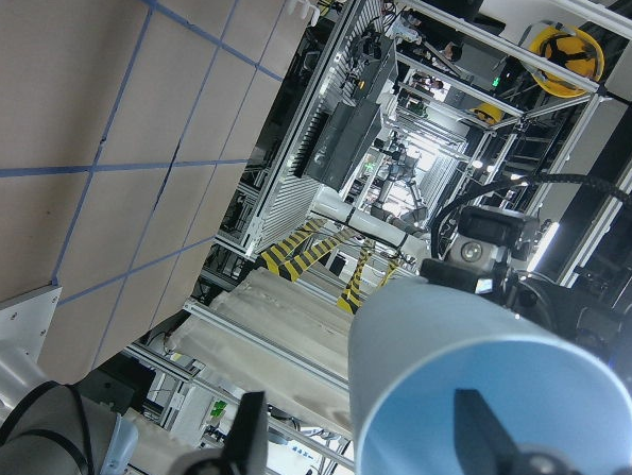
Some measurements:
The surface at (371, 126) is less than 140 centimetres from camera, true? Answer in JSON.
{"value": false}

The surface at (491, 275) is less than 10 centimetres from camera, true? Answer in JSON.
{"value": false}

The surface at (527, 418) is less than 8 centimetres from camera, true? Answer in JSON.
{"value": false}

